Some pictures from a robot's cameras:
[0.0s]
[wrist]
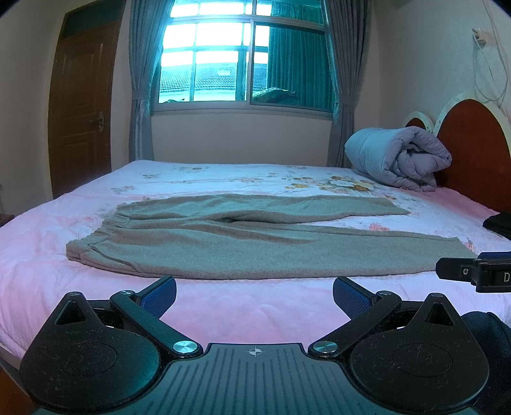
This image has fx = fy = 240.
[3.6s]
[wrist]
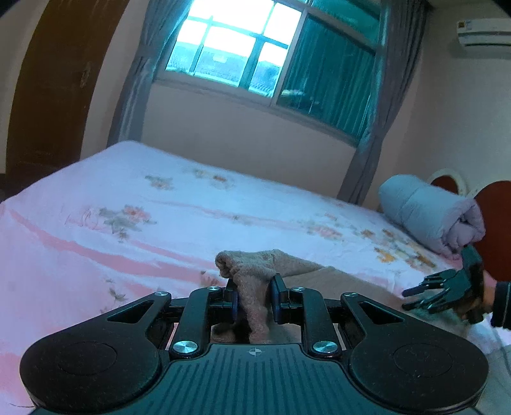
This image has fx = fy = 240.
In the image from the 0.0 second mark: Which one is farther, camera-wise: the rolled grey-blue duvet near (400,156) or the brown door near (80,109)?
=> the brown door
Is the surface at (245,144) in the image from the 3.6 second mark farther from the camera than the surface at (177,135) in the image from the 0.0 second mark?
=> no
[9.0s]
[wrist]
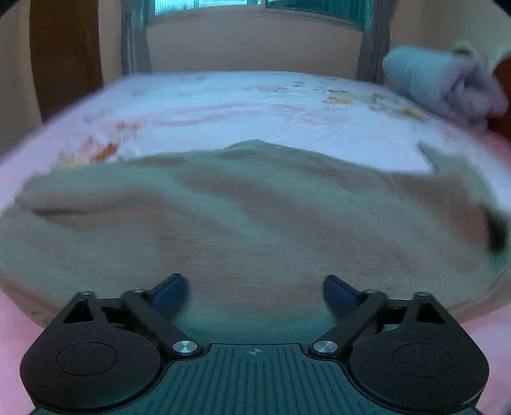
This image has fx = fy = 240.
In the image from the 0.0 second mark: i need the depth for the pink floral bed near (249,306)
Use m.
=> 0.3 m
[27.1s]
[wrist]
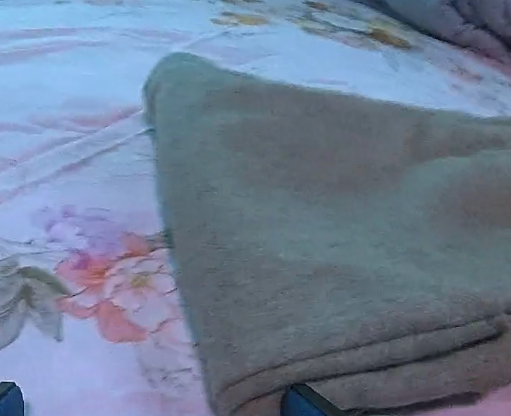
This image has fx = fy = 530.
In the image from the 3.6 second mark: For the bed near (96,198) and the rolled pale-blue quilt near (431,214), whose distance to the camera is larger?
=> the rolled pale-blue quilt
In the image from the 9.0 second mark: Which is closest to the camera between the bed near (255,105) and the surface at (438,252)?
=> the surface at (438,252)
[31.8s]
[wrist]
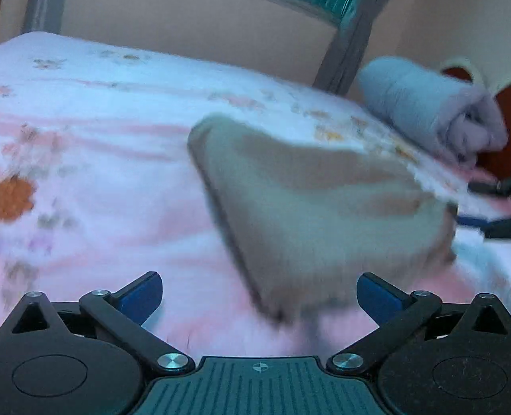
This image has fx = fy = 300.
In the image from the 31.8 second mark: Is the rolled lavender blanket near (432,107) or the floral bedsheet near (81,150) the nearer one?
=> the floral bedsheet
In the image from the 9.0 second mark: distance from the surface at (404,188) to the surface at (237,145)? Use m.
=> 0.2 m
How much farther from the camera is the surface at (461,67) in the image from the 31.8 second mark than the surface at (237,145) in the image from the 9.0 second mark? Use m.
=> 0.8 m
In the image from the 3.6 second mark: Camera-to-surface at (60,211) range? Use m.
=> 0.3 m
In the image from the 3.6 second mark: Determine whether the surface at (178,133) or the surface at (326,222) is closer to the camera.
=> the surface at (326,222)
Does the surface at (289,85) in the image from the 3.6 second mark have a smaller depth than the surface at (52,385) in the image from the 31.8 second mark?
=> no
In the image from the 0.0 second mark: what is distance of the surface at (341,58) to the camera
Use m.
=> 1.6 m
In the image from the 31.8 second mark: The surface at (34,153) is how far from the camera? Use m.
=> 0.2 m
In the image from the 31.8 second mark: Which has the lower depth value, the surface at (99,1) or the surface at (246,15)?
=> the surface at (99,1)
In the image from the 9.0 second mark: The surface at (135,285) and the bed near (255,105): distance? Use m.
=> 0.5 m
